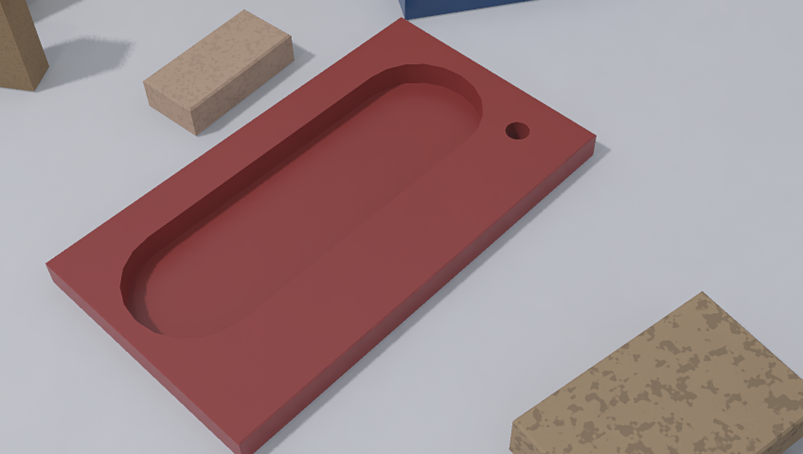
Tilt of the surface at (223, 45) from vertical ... 90°
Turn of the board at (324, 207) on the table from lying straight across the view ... 46°
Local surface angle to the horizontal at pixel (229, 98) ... 90°
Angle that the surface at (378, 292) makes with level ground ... 0°
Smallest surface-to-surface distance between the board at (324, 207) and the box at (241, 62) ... 17 mm
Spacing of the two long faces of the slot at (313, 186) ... 49 mm
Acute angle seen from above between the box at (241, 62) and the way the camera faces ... 41°
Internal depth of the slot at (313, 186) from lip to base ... 10 mm
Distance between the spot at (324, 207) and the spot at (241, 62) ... 71 mm
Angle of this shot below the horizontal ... 51°
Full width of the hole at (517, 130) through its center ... 9 mm
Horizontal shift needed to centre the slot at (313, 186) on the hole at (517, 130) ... 77 mm
